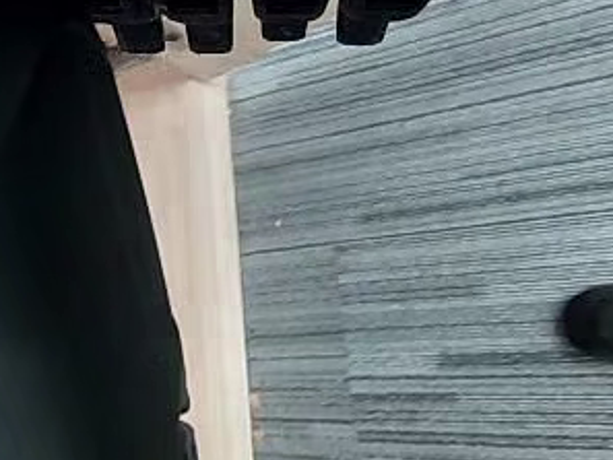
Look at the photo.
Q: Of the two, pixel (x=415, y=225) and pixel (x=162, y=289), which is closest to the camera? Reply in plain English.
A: Comparing pixel (x=415, y=225) and pixel (x=162, y=289), the smaller distance from the camera belongs to pixel (x=162, y=289).
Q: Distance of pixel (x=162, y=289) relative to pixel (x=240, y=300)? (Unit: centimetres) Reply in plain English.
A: The straight-line distance between pixel (x=240, y=300) and pixel (x=162, y=289) is 63.7 centimetres.
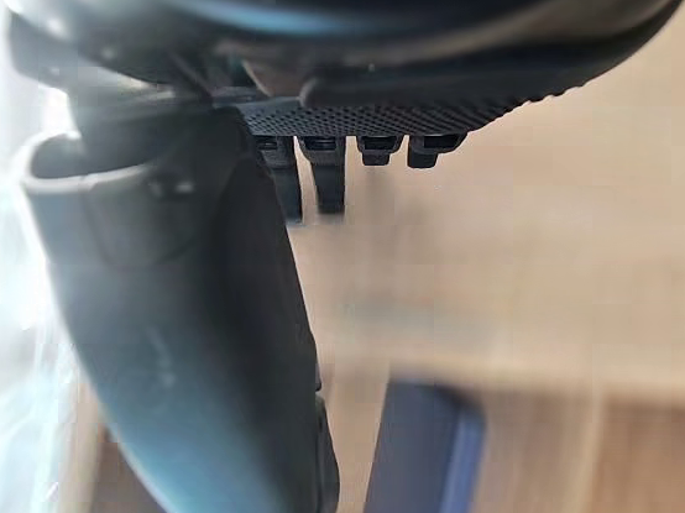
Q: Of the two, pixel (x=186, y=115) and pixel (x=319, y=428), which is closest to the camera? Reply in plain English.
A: Comparing pixel (x=186, y=115) and pixel (x=319, y=428), the smaller distance from the camera belongs to pixel (x=186, y=115).
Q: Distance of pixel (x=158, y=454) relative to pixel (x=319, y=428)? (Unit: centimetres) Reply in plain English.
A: The straight-line distance between pixel (x=319, y=428) and pixel (x=158, y=454) is 2.7 centimetres.
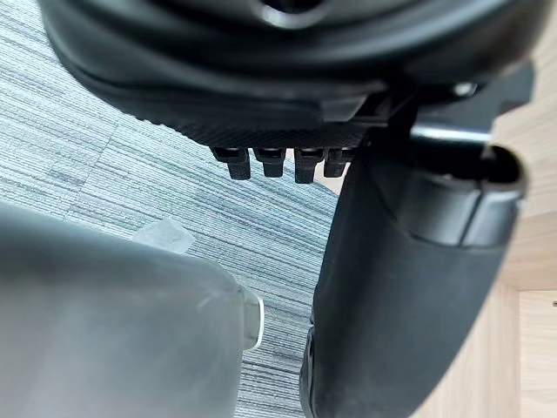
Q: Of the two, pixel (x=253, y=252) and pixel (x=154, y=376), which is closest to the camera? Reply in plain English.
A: Comparing pixel (x=253, y=252) and pixel (x=154, y=376), the smaller distance from the camera belongs to pixel (x=154, y=376).
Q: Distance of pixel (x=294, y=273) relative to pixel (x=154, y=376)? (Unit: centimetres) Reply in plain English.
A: The straight-line distance between pixel (x=154, y=376) and pixel (x=294, y=273) is 42.5 centimetres.
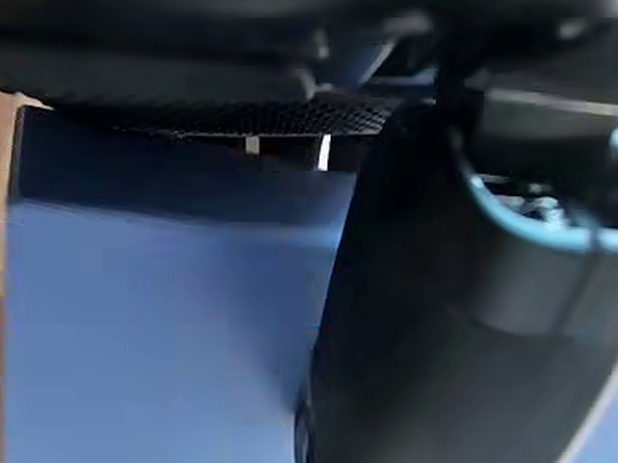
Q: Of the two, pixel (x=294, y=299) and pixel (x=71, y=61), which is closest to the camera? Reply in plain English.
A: Comparing pixel (x=294, y=299) and pixel (x=71, y=61), the smaller distance from the camera belongs to pixel (x=71, y=61).
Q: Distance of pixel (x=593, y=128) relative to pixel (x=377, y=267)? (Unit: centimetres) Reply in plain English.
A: The straight-line distance between pixel (x=377, y=267) and pixel (x=593, y=128) is 2.3 centimetres.
